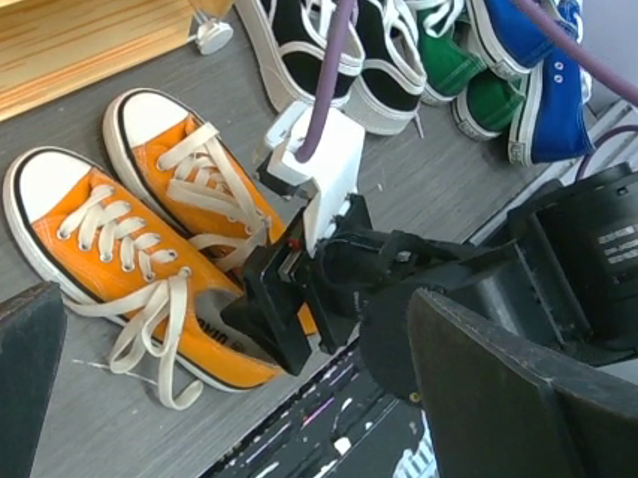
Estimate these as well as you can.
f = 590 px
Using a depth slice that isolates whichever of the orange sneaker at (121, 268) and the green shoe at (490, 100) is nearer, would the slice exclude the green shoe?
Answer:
yes
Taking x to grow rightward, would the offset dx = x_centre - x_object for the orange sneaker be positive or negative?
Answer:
positive
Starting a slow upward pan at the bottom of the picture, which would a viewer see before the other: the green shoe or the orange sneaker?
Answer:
the orange sneaker
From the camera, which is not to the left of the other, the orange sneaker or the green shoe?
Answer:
the green shoe
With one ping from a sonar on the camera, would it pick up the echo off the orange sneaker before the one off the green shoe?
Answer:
yes
